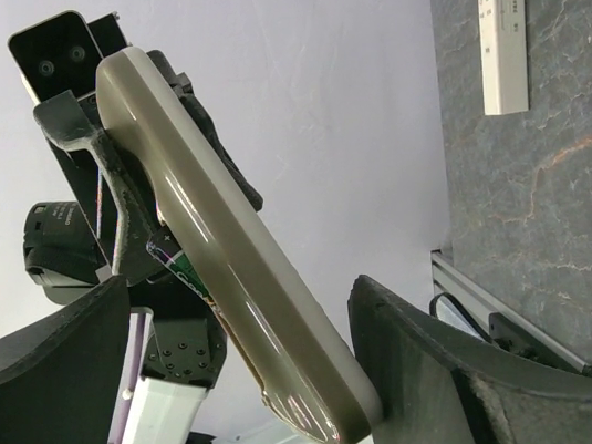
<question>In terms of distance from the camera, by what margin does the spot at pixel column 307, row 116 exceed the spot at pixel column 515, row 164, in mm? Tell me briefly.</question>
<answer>The spot at pixel column 307, row 116 is 233 mm farther back.</answer>
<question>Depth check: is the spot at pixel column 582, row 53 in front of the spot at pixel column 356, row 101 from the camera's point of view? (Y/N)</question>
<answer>Y.</answer>
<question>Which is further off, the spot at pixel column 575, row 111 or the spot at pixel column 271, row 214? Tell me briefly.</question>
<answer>The more distant is the spot at pixel column 271, row 214.</answer>
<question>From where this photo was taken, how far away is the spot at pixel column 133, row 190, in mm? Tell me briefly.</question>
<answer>145 mm from the camera.</answer>
